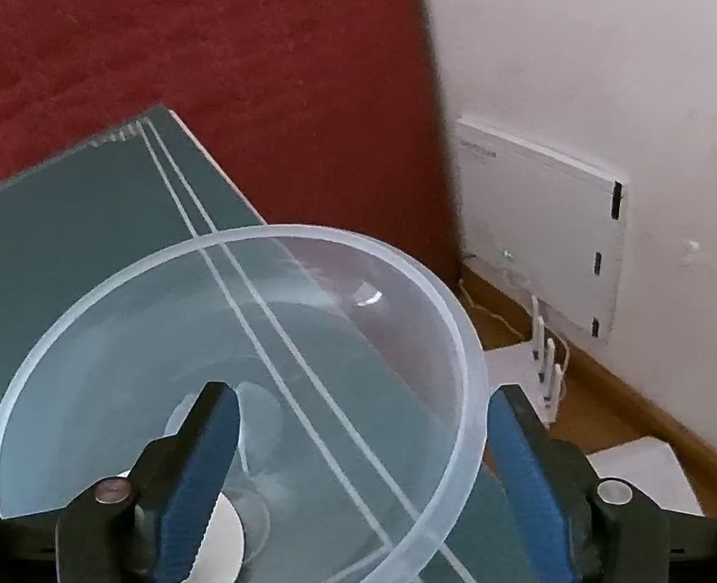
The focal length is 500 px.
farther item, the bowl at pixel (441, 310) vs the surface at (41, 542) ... bowl at pixel (441, 310)
